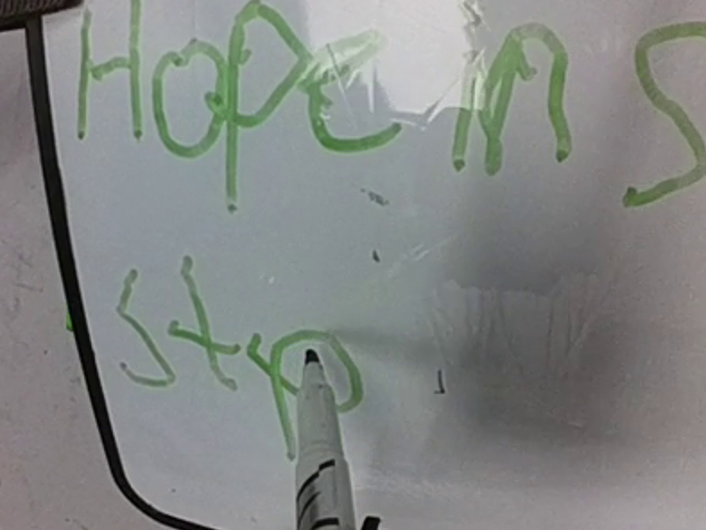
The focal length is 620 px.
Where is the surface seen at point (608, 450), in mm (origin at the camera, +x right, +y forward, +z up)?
(66, 145, -47)

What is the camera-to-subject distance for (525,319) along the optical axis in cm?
13.6

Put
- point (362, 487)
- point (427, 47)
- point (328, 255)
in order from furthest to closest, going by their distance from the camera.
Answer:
point (362, 487) > point (328, 255) > point (427, 47)

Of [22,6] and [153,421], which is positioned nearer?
[22,6]

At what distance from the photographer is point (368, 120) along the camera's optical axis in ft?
0.413

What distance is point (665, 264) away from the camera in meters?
0.123

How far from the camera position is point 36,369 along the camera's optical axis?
277 millimetres

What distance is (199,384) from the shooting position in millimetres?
165

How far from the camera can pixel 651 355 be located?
0.132 meters

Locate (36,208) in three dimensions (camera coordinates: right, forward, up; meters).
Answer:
(-0.189, 0.336, 0.033)

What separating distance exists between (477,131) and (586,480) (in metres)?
0.096

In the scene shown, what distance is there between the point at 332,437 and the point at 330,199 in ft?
0.168

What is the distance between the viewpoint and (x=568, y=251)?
0.416ft

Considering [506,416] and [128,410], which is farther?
[128,410]

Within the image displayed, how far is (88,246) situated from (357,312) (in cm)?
7.5

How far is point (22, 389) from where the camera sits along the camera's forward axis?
272mm

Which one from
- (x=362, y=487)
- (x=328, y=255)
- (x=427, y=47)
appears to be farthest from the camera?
(x=362, y=487)

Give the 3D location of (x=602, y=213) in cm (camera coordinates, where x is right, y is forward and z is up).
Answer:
(5.2, 12.2, 1.0)

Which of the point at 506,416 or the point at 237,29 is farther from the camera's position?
the point at 506,416

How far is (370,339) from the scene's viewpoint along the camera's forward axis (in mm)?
147

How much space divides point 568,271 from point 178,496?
0.458 feet

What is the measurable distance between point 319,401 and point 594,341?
0.208 feet

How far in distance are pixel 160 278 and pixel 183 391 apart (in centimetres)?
3.5
